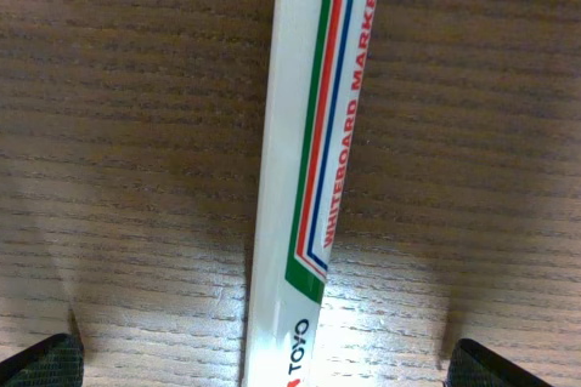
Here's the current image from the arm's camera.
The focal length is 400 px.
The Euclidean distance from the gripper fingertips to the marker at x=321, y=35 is 0.072 meters.
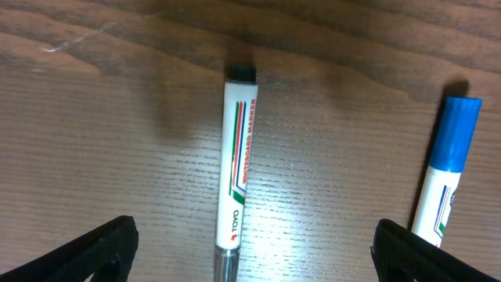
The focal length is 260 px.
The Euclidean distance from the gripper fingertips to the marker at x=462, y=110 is 0.120 meters.
